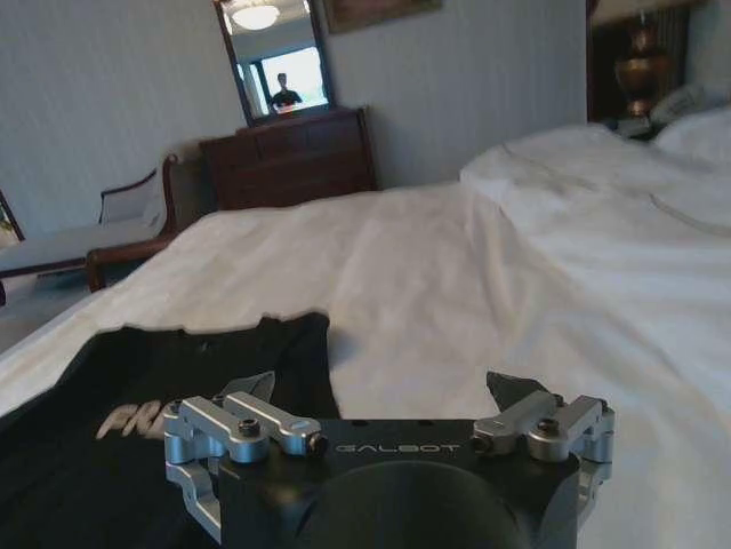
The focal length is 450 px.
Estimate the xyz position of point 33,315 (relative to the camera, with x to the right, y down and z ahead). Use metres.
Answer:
(-2.267, 0.257, 3.071)

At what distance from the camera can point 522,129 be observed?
10.825ft

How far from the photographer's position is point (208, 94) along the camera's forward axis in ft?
11.156

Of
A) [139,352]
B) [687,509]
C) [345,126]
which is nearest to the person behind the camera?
[687,509]

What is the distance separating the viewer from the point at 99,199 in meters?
3.814

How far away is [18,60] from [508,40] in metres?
3.689

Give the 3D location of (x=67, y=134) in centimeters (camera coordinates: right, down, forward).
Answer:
(-239.4, -117.3, 362.1)

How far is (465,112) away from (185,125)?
216.5 cm

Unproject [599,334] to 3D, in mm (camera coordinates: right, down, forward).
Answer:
(291, 69, 544)

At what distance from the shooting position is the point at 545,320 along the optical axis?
0.595 metres

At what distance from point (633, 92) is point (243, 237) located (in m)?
1.869

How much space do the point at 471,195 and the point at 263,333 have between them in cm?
80.1

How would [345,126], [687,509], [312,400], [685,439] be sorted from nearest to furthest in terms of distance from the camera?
1. [687,509]
2. [685,439]
3. [312,400]
4. [345,126]

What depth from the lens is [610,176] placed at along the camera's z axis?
2.846ft

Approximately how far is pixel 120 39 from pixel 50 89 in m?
0.743

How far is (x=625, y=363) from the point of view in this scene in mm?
487

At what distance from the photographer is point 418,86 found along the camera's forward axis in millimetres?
3267

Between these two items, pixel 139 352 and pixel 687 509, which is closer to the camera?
pixel 687 509

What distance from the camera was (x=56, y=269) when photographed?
3.327 metres

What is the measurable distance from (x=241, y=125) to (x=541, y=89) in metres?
2.251

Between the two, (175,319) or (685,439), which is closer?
(685,439)

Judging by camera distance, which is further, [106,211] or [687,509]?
[106,211]

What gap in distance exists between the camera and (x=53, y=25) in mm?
3307
